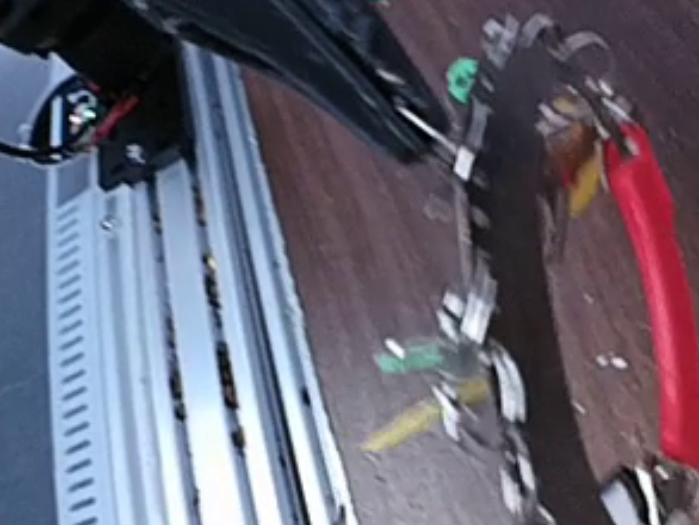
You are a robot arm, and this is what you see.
How far is pixel (156, 84) from me, looking through this camera (centimetres)? Just the number. 51.4
What's the z-distance of pixel (609, 435) from the camera (centimetres)? Just the number. 29.9
depth of pixel (275, 13)
Answer in centimetres. Just the number. 14.0
How far back from the lens is pixel (201, 173) (centimetres)? Just the number. 47.0
Work out how far pixel (607, 235) is from the camera's viewpoint. Answer in centimetres. Just the number. 33.8
Now determine: pixel (120, 464) or pixel (220, 20), which is farther from the camera? pixel (120, 464)
How far do you reckon pixel (120, 464) is from pixel (607, 235) (centimetres)? Just the number. 25.8
